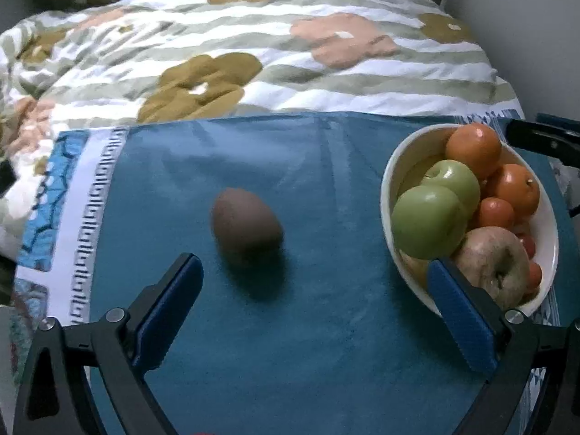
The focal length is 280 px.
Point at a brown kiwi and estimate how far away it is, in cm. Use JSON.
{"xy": [247, 227], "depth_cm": 18.8}
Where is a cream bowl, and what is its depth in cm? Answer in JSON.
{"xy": [387, 191], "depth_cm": 21.2}
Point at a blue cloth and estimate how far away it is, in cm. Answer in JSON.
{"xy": [318, 355], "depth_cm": 17.5}
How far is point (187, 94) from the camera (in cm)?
55.9
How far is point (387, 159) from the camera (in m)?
0.27
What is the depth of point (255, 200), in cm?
20.4
